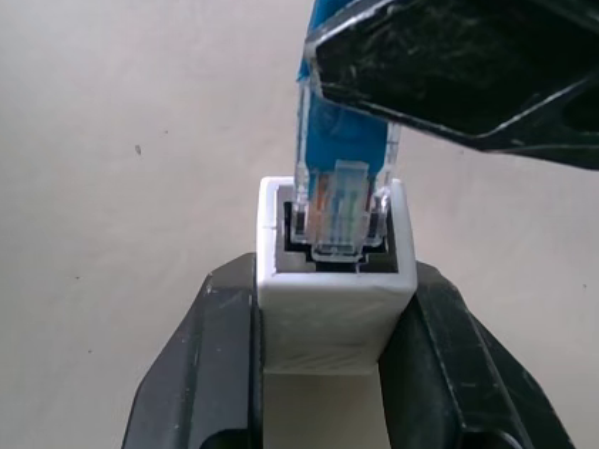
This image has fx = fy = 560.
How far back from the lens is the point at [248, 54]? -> 12.8 cm
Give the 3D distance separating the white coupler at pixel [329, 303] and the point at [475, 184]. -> 6.3 cm
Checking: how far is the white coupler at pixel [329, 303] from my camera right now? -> 7.6 cm
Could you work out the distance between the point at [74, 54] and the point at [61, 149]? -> 2.4 cm
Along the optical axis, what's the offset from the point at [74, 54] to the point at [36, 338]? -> -2.5 cm
